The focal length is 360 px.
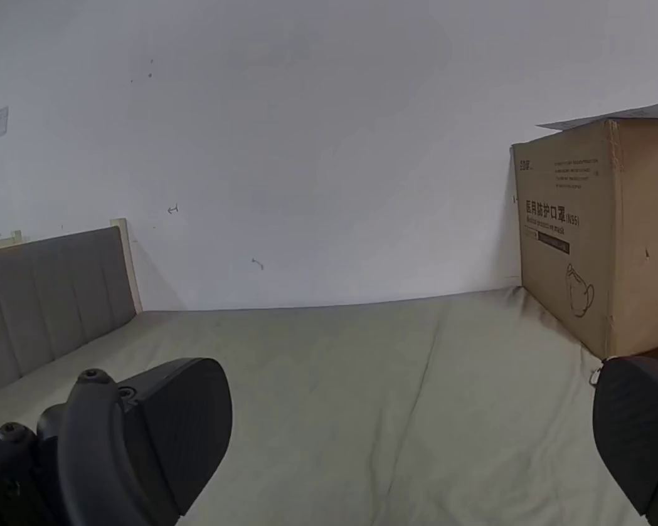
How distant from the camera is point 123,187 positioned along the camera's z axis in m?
1.35

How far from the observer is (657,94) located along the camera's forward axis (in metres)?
0.84

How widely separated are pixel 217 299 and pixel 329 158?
2.244ft

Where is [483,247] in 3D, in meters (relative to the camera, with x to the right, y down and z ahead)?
(0.527, -0.042, 1.139)

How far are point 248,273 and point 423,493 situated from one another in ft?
3.36

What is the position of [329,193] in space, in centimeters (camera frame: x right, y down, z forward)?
(-0.3, -23.4, 119.6)

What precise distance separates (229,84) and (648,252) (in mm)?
1360

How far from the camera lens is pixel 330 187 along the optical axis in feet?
3.91

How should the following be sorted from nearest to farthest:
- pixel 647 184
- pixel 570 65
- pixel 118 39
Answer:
pixel 647 184 → pixel 570 65 → pixel 118 39

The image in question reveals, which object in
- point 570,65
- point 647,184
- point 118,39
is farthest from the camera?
point 118,39

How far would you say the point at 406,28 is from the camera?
1.01 metres

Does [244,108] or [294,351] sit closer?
[294,351]

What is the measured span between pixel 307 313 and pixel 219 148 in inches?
26.00

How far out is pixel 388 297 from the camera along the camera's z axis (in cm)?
123.8

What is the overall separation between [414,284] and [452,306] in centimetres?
18.6

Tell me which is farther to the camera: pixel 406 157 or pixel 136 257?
pixel 136 257

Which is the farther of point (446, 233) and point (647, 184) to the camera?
point (446, 233)

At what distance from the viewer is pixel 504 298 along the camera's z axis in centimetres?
103.6

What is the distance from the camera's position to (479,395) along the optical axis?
0.60m

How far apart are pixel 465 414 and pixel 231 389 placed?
0.49 meters

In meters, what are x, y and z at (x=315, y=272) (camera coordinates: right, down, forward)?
(-0.049, 0.034, 1.264)

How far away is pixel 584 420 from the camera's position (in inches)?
17.22

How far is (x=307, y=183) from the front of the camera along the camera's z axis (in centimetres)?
120.2
